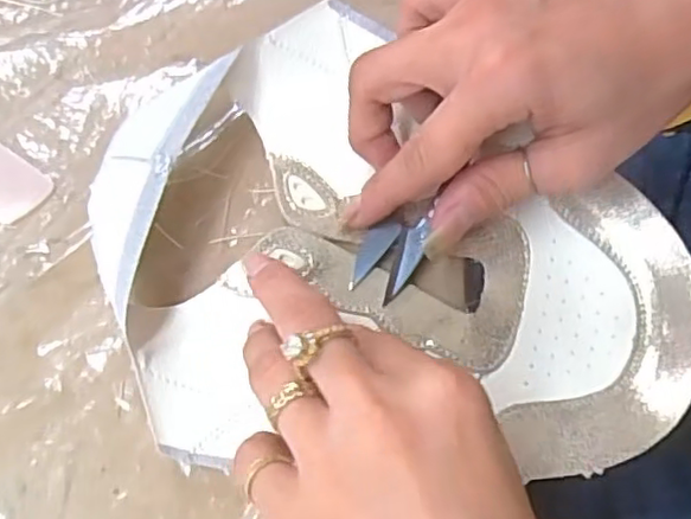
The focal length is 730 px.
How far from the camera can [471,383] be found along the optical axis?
0.642 feet

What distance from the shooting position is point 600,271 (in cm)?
28.8

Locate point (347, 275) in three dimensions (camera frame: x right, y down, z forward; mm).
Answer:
(1, 6, 276)

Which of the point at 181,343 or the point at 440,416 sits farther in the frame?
the point at 181,343

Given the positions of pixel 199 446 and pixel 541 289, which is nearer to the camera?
pixel 199 446

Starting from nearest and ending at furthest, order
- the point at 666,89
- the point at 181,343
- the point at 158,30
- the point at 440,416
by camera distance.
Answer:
1. the point at 440,416
2. the point at 666,89
3. the point at 181,343
4. the point at 158,30

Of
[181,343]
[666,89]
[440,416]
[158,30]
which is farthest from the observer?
[158,30]

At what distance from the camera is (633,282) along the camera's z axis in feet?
0.936

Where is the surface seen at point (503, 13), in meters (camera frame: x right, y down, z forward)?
(0.051, -0.079, 0.237)

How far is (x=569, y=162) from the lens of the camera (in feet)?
0.822

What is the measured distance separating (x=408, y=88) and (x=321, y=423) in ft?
0.401

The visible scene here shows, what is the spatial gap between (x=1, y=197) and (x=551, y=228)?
0.216 m

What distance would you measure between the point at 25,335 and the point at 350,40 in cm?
16.9

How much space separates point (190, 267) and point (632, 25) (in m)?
0.174

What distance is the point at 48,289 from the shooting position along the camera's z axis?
270mm

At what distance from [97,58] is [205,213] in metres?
0.083

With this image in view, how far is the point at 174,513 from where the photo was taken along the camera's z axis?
0.816ft

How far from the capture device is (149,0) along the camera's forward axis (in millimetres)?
305

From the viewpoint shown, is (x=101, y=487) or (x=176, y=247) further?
(x=176, y=247)

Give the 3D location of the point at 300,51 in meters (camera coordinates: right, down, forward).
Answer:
(-0.018, -0.083, 0.291)

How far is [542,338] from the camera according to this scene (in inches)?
11.04

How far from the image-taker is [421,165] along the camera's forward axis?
0.819 ft
